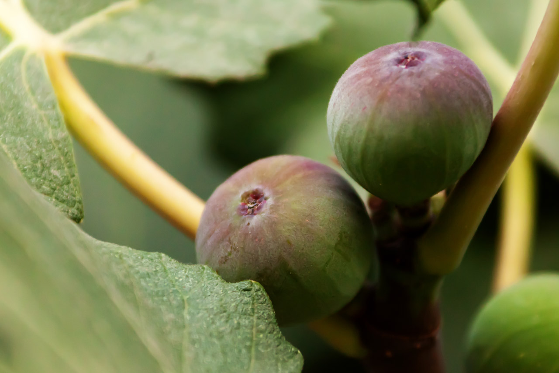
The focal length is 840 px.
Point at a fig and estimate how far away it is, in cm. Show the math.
Location: (289, 235)
Opposite edges: (212, 193), (365, 276)
Span in the image = √((365 − 212)² + (276 − 193)²) = 174 px
Physical span ≈ 3.8 cm
Depth = focal length × physical span / span in the image = 840 × 3.8 / 174 = 18.3 cm
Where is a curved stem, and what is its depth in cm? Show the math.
Location: (121, 151)
Opposite edges: (44, 53), (195, 233)
Span in the image = √((195 − 44)² + (233 − 53)²) = 235 px
Physical span ≈ 6.5 cm
Depth = focal length × physical span / span in the image = 840 × 6.5 / 235 = 23.2 cm
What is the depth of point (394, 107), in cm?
16.7
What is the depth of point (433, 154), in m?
0.17
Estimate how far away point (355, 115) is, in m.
0.17
